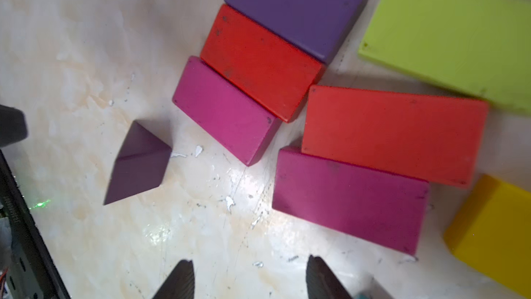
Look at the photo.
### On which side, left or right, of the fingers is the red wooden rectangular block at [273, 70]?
right

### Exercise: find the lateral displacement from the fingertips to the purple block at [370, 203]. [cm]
right by 5.1 centimetres

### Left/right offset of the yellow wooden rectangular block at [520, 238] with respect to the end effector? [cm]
right by 9.3 centimetres

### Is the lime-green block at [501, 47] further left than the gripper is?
no

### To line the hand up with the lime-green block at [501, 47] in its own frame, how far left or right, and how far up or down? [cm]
right by 8.7 centimetres and up by 7.4 centimetres

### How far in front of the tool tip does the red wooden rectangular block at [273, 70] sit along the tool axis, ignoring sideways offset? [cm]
5.6 centimetres

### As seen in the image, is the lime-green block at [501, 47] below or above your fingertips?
above

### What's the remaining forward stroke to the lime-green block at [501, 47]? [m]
0.026 metres

